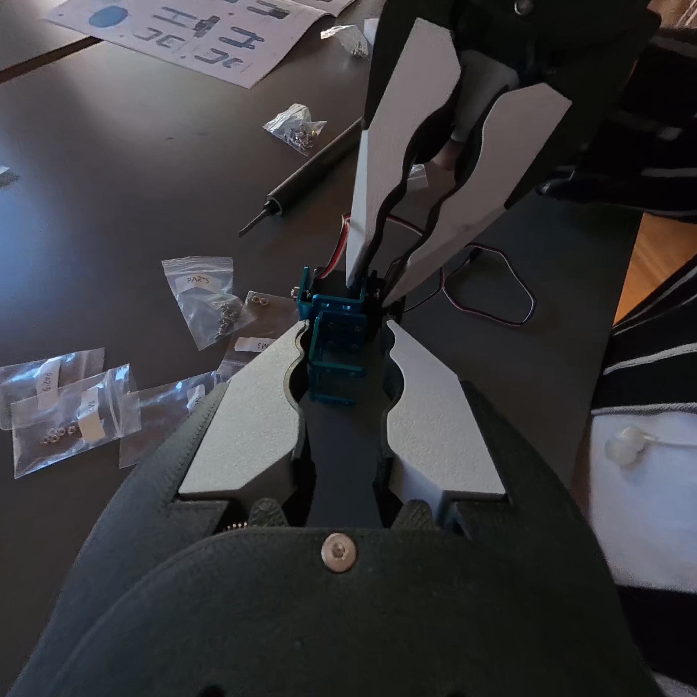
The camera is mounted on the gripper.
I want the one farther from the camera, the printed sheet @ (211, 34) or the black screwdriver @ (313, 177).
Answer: the printed sheet
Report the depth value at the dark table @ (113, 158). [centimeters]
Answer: 25 centimetres
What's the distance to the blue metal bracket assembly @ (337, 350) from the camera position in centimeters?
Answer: 16 centimetres
